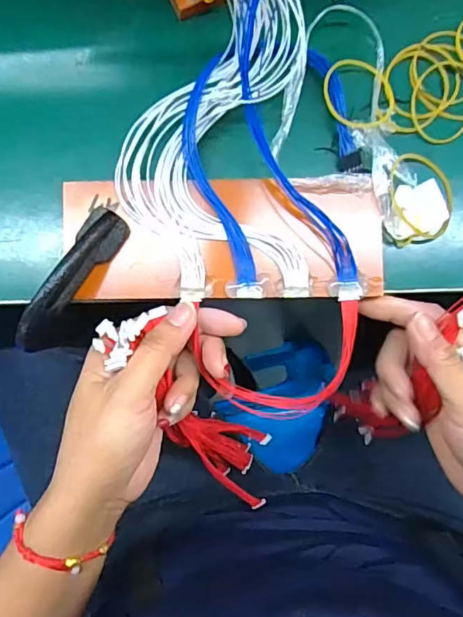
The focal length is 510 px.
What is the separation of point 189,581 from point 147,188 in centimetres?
24.0

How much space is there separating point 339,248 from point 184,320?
101 mm

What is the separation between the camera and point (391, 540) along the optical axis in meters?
0.40

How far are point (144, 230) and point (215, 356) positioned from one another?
89mm

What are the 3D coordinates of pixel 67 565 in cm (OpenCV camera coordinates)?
(-9.5, 14.9, 29.1)

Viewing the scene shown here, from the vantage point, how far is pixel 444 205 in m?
0.31

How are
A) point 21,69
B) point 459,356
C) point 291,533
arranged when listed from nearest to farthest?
point 459,356 < point 21,69 < point 291,533

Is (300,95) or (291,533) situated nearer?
(300,95)

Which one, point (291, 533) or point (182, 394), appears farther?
point (291, 533)

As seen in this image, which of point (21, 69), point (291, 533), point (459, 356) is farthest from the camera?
point (291, 533)

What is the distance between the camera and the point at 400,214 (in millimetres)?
304

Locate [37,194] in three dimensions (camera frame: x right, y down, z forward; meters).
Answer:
(-0.123, -0.072, 0.330)

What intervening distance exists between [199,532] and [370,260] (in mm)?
249

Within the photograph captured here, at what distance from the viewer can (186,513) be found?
428 mm

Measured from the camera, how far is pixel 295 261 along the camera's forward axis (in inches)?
12.05

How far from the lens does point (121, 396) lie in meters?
0.28

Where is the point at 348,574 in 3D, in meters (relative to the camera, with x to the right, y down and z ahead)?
(0.071, 0.162, 0.299)

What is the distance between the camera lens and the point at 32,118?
332mm

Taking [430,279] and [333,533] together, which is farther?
[333,533]

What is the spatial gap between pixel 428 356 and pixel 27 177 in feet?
0.90

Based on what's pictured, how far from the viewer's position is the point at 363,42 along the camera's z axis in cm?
32.2

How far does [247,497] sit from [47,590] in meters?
0.17

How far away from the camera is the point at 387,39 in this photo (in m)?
0.32
